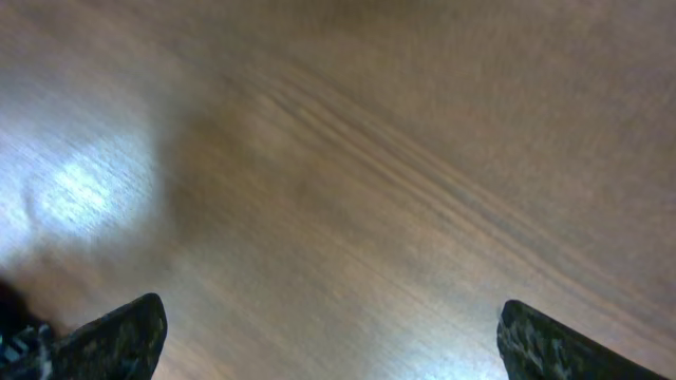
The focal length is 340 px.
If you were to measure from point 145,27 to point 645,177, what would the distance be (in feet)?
1.44

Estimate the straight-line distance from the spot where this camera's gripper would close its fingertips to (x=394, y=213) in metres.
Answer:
0.19

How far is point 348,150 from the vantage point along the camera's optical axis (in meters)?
0.29

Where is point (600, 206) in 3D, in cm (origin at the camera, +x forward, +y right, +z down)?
(25.0, 19.5, 1.2)

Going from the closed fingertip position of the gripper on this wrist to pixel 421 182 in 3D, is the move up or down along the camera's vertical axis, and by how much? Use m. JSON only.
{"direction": "up", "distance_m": 0.041}

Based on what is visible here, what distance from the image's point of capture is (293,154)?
29.7 centimetres

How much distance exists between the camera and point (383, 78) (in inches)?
11.07

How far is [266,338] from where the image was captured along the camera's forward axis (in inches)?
11.97

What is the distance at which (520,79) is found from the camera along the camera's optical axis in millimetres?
260

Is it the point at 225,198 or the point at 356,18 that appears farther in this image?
the point at 225,198

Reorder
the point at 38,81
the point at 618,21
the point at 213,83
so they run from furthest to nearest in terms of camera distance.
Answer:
the point at 38,81 > the point at 213,83 > the point at 618,21

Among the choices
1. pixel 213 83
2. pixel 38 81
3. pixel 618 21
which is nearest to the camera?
pixel 618 21

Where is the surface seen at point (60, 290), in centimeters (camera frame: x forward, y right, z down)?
(35.0, -28.3, 10.4)

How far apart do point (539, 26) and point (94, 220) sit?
1.418ft

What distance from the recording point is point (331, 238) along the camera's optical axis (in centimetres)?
29.1

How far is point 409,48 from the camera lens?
27.7cm

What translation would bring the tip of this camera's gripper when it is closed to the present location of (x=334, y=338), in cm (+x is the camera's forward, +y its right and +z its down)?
(19.7, 0.0, 9.2)

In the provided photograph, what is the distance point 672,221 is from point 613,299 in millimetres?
68

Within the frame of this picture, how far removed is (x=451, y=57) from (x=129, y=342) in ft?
0.90

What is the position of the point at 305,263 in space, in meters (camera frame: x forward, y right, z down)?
(0.296, -0.025, 0.064)

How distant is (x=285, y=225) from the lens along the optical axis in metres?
0.30

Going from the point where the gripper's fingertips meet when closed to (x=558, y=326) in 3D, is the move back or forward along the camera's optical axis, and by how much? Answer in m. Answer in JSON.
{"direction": "back", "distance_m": 0.020}

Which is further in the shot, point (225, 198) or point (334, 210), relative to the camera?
point (225, 198)

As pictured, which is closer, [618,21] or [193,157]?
[618,21]

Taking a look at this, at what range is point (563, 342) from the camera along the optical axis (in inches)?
2.73

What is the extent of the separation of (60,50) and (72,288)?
0.801ft

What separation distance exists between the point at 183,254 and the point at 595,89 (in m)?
0.37
